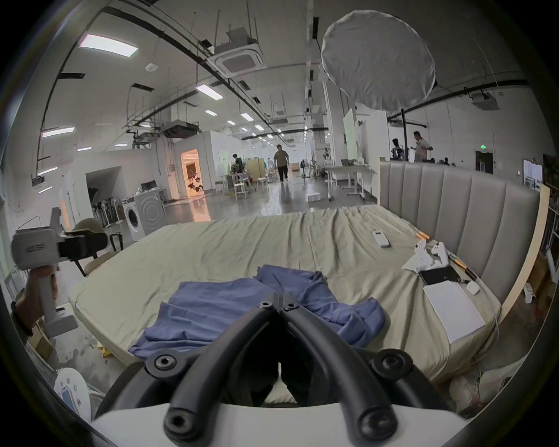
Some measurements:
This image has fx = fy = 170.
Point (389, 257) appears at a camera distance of 54.1 centimetres.
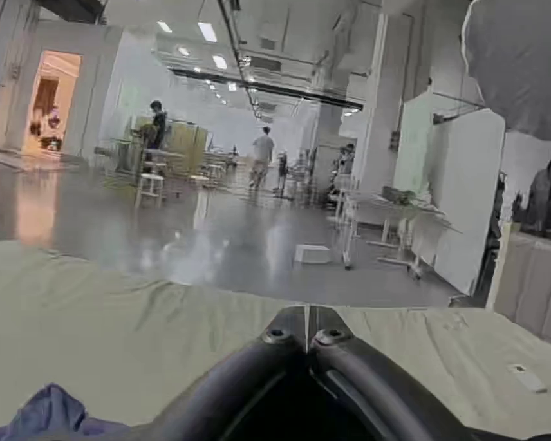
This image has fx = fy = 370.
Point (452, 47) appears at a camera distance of 596.4 centimetres.
